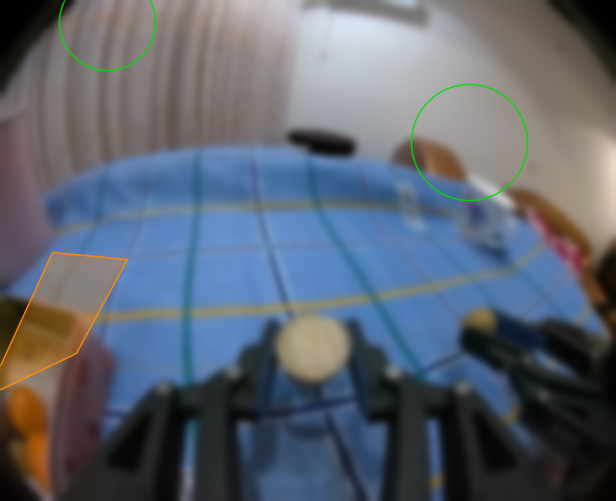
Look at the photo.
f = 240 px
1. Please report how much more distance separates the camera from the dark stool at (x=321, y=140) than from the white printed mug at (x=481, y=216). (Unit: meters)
~1.481 metres
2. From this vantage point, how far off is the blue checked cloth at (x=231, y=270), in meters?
~0.204 metres
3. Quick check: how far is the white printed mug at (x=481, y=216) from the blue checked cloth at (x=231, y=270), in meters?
~0.370 metres
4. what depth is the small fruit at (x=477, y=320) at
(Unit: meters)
~0.120 metres
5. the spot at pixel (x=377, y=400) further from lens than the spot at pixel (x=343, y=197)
No
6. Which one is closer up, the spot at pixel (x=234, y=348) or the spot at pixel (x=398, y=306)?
The spot at pixel (x=234, y=348)
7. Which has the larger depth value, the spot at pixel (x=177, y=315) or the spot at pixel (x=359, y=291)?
The spot at pixel (x=359, y=291)
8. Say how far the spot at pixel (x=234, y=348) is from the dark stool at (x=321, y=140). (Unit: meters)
~1.979 metres
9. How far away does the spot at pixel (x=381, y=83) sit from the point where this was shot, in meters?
~1.758 metres
